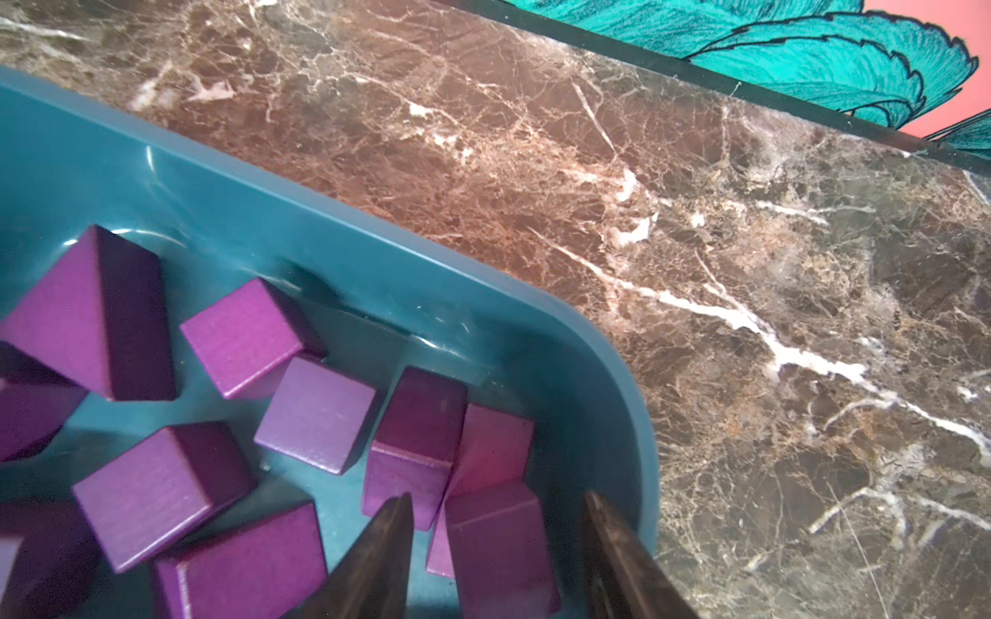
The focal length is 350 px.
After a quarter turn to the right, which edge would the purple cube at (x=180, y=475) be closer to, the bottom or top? top
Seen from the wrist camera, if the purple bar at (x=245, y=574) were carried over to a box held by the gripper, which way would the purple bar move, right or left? right
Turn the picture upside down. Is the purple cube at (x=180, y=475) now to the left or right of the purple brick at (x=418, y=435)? right
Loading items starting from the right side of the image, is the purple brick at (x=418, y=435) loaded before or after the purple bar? before
